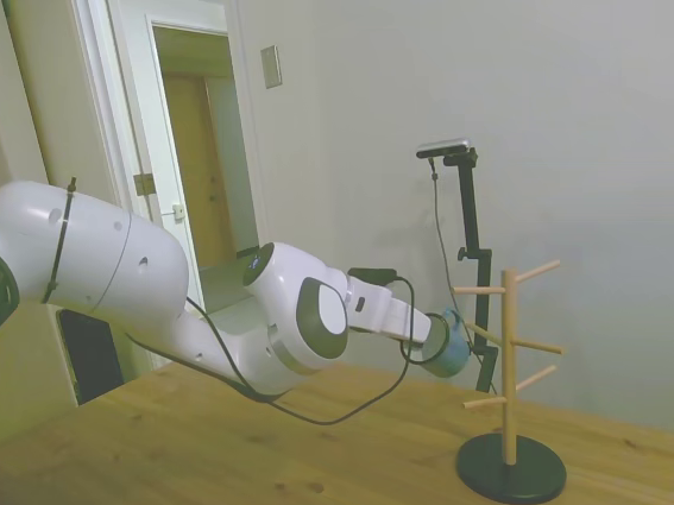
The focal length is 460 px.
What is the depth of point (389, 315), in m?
0.634
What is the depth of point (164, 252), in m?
0.500
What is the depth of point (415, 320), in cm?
64.0
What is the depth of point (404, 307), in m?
0.635
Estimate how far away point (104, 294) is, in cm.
45.1
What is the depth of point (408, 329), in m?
0.635
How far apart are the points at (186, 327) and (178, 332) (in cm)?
1.1
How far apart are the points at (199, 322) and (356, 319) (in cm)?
21.5
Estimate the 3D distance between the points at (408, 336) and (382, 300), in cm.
6.5
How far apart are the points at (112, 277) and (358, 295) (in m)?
0.333
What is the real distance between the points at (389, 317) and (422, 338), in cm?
5.9
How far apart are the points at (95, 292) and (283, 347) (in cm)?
22.6
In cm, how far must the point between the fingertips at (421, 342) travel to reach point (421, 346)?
1.2
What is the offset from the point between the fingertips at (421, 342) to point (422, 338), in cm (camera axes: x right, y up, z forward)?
-3.9, 2.5, -14.5
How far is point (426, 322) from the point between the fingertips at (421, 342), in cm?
15.3
